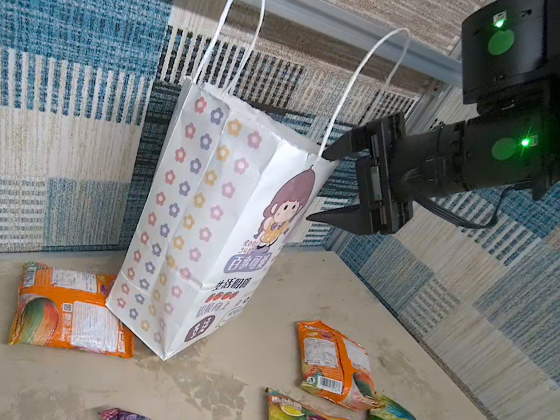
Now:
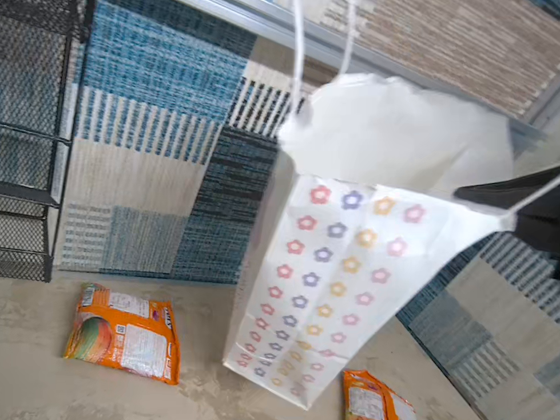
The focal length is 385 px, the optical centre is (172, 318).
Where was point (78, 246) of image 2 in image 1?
[14, 225]
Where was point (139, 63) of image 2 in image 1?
[52, 15]
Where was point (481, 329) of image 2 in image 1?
[424, 268]
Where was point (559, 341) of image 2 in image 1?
[493, 271]
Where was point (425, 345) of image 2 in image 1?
[375, 289]
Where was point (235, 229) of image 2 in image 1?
hidden
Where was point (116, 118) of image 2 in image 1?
[36, 79]
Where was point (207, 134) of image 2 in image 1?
[138, 91]
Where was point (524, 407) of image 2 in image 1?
[465, 337]
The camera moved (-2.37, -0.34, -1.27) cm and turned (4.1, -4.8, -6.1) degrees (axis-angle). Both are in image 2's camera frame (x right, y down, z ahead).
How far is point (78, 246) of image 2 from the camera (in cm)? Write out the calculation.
Match in image 1: (14, 225)
Lens distortion: small, but non-square pixels can throw off triangulation
Estimated depth ≈ 61.8 cm
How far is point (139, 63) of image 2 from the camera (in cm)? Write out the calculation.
Match in image 1: (52, 15)
Lens distortion: small, but non-square pixels can throw off triangulation
Estimated depth ≈ 47.1 cm
